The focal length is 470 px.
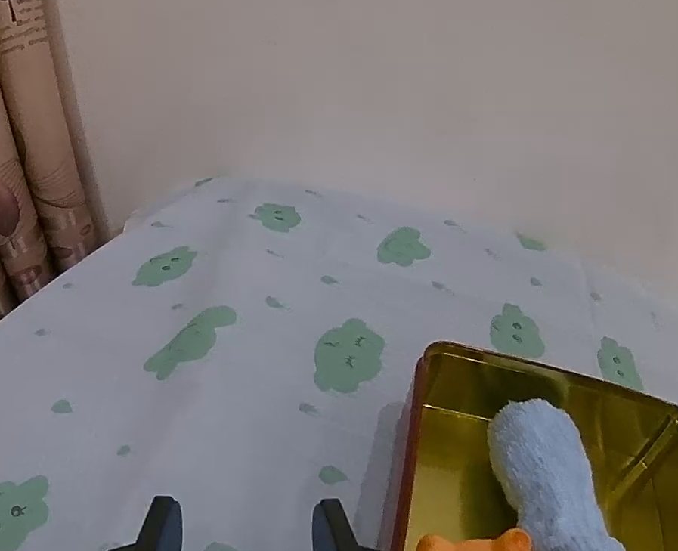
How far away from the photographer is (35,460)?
190 millimetres

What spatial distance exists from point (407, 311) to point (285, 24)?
1.077 feet

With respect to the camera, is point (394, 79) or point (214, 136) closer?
point (394, 79)

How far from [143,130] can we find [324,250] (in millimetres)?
349

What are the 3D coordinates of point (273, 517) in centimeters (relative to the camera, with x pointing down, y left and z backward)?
(10.8, 2.7, -18.8)

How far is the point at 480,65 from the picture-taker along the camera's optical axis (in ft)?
1.325

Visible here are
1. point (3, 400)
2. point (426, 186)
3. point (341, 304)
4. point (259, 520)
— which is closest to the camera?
point (259, 520)

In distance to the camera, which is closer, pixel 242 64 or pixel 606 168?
pixel 606 168

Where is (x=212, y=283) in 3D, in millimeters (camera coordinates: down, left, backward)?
(5, 94, -338)

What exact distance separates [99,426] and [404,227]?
0.328 metres

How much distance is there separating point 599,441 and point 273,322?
8.83 inches

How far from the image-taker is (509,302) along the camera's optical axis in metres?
0.365

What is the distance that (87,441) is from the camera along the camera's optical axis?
0.208m

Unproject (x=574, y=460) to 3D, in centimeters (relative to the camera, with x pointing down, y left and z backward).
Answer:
(8.0, -11.8, -19.2)

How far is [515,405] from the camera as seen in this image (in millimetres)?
215

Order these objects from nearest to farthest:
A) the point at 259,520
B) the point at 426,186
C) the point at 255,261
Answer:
the point at 259,520
the point at 255,261
the point at 426,186

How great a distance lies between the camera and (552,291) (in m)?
0.387

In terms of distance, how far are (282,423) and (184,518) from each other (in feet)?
0.253

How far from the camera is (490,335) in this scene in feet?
1.076

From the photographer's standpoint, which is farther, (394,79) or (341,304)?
(394,79)

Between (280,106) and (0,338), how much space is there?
371mm

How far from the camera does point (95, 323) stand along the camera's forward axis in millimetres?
296

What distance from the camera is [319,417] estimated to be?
0.807 ft
